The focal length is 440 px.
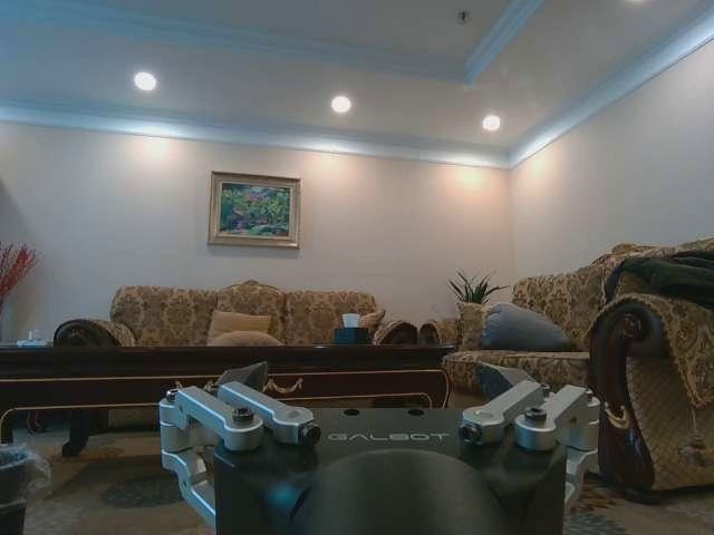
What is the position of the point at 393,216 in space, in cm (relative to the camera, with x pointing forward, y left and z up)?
(421.8, -40.3, 52.3)

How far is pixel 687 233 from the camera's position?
2.676 meters

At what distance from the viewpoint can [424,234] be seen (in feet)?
13.989

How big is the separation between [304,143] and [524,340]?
2.734 m

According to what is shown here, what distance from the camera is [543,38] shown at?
2.957 meters

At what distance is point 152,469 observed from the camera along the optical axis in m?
1.821

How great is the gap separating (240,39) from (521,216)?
119.77 inches

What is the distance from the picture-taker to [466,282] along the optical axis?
405.2 cm

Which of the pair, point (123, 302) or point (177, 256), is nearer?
point (123, 302)

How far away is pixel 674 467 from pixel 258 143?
3710 mm

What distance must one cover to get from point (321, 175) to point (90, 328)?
2.343 meters

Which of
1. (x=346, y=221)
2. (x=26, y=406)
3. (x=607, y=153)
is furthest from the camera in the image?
(x=346, y=221)

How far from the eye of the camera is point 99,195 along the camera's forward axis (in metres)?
3.608

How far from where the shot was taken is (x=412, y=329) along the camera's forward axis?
3.025 m

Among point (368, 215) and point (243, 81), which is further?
point (368, 215)

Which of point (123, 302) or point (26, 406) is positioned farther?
point (123, 302)

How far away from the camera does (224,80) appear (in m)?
3.428

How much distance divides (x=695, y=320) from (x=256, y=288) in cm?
288.6

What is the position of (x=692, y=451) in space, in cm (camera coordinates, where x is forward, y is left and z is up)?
(127.3, -100.1, -53.2)

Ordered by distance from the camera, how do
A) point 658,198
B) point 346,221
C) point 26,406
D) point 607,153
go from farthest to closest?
1. point 346,221
2. point 607,153
3. point 658,198
4. point 26,406

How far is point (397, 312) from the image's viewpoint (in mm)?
4051

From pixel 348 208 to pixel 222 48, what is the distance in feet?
5.603

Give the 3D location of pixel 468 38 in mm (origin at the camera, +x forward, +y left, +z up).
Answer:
(3099, -833, 1665)
